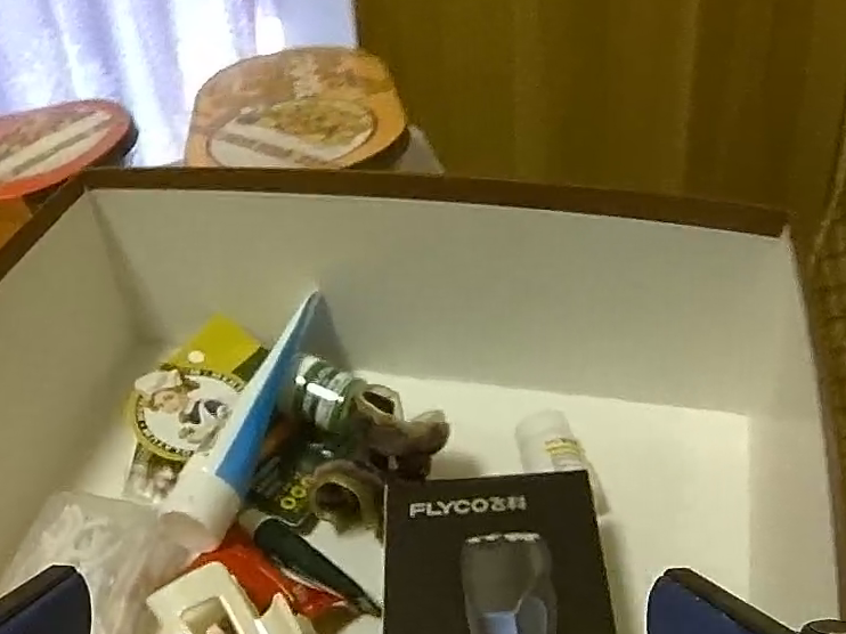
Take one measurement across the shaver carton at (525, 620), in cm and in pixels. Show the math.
Real size ≈ 7.7 cm
Endpoints: (384, 620), (612, 620)
Apparent size = 612 − 384 = 228 px
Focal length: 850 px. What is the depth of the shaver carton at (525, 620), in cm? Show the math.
Depth = focal length × real size ÷ apparent size = 850 × 7.7 ÷ 228 = 28.7 cm
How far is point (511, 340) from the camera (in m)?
0.398
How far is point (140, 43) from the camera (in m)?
1.316
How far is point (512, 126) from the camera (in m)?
0.693
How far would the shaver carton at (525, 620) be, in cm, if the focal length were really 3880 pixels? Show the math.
Depth = focal length × real size ÷ apparent size = 3880 × 7.7 ÷ 228 = 131.0 cm
